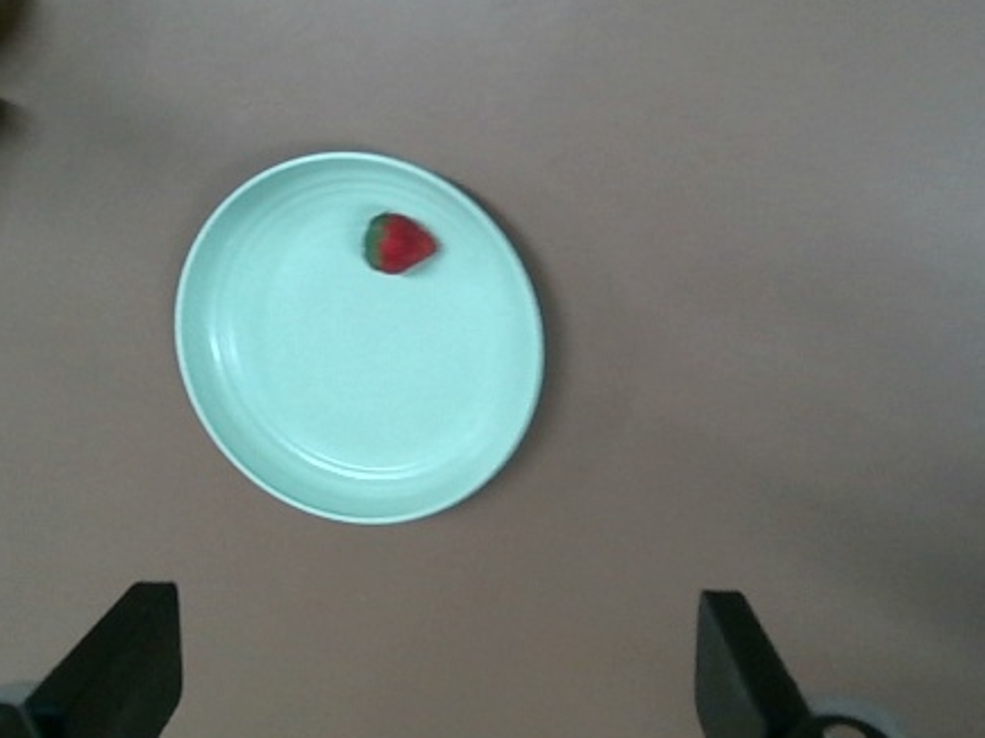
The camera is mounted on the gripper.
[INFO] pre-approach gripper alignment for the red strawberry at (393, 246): 1.6 inches to the left and 2.7 inches up
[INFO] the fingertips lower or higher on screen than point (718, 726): higher
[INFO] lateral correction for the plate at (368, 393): left
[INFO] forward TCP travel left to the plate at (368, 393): 12.6 inches
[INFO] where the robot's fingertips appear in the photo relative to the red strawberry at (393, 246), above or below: below
